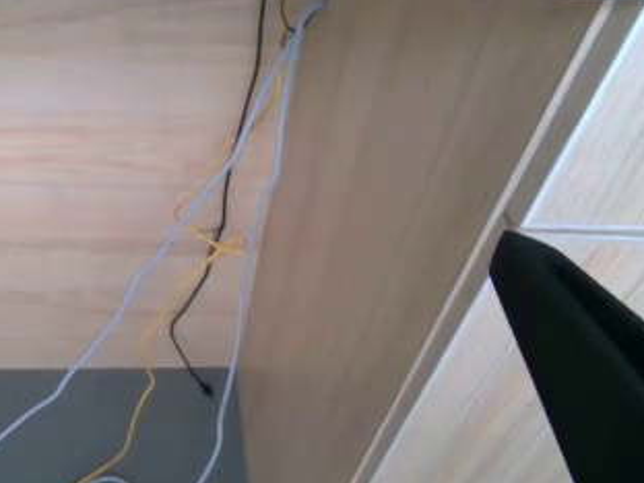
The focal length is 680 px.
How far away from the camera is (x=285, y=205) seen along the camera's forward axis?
0.919 metres

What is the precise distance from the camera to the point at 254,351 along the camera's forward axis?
1110 mm

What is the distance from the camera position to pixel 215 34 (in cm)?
83.1

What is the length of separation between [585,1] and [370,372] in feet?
1.175

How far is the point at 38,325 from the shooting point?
112.5 centimetres

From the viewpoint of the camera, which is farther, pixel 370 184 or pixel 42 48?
pixel 42 48

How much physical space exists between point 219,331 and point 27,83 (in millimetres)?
561

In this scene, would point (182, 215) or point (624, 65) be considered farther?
point (182, 215)

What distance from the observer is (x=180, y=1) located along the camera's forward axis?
2.611ft

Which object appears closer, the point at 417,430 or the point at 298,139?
the point at 417,430

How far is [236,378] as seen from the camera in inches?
49.38

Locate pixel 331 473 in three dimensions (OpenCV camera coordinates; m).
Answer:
(0.008, 0.245, 0.718)

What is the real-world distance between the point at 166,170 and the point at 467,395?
57.1 cm

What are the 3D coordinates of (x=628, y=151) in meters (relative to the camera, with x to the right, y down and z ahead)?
(0.148, -0.043, 0.375)

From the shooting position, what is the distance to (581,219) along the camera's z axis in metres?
0.412

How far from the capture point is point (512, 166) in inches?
16.29

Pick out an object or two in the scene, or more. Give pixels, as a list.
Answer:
- cables (133, 434)

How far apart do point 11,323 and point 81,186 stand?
13.28 inches
